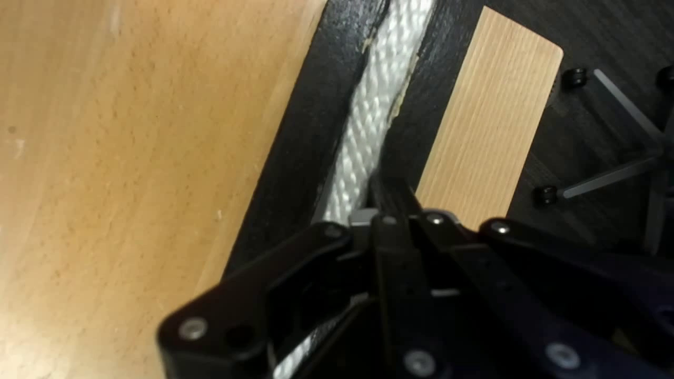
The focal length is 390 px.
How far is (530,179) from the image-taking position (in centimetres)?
126.1

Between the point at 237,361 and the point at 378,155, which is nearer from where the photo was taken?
the point at 237,361

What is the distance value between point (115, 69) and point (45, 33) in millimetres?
35

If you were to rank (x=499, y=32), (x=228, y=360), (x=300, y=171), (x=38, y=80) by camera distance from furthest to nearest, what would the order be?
(x=499, y=32) → (x=38, y=80) → (x=300, y=171) → (x=228, y=360)

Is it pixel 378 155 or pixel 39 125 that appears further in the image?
pixel 39 125

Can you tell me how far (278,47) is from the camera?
0.721ft

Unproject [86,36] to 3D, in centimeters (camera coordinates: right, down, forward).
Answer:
(-13.0, -8.0, 19.9)

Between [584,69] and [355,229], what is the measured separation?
4.683ft

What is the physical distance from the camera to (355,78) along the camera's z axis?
0.168 metres

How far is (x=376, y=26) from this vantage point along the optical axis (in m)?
0.167

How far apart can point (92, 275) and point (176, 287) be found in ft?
0.139

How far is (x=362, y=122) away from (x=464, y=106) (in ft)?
0.356

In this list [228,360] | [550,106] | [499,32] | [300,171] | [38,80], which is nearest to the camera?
[228,360]

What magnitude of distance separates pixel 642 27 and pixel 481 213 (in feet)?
5.165

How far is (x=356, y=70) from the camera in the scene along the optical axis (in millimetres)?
168

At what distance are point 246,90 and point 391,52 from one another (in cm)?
9.1

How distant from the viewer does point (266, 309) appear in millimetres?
86

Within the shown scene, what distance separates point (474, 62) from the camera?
0.805ft

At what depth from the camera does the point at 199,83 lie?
0.693ft

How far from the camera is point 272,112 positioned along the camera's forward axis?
220 millimetres

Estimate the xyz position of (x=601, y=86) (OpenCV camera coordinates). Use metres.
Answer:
(0.868, -0.346, 1.277)

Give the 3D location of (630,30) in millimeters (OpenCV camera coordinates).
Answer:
(1007, -555, 1335)

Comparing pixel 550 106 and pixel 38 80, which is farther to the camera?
pixel 550 106
